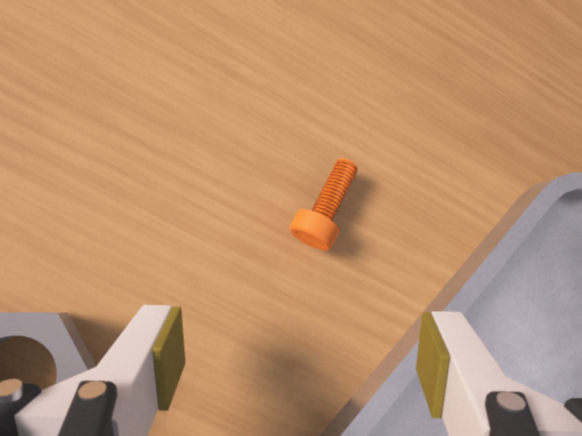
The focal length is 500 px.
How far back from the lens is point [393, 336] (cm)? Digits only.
16.9
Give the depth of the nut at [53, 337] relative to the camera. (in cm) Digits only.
12.7
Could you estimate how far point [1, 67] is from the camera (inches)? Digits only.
6.0
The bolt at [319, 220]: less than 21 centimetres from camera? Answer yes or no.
Yes.
